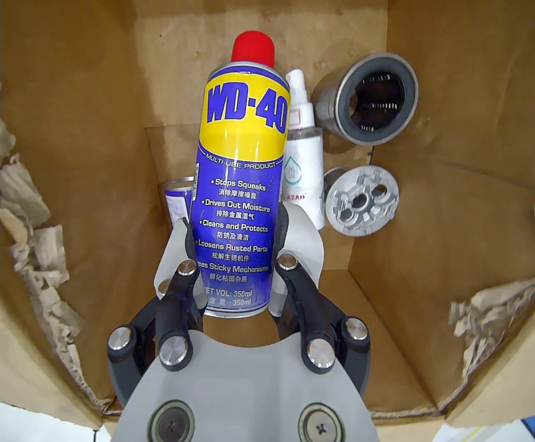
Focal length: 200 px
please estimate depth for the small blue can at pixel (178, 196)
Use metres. 0.171 metres
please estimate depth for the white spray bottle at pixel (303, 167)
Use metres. 0.165 metres
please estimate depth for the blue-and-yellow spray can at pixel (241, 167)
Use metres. 0.123 metres
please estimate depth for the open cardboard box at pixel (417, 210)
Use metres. 0.136 metres
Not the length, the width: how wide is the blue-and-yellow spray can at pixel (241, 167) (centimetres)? 5.7 centimetres
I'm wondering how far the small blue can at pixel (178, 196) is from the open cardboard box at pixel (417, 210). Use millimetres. 184 millimetres
